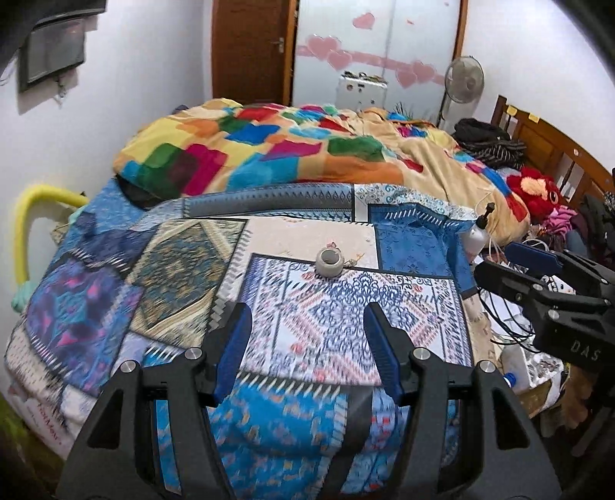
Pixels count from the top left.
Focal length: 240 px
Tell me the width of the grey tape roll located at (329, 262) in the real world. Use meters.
0.039 m or so.

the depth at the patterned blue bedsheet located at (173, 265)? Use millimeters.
Maybe 328 mm.

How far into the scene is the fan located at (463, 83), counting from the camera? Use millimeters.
Roughly 1124 mm.

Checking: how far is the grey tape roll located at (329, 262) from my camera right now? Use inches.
13.2 in.

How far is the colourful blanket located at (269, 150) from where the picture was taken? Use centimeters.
57.7 cm from the camera.

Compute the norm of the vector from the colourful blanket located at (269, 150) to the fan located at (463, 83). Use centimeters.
It's about 166.1 cm.

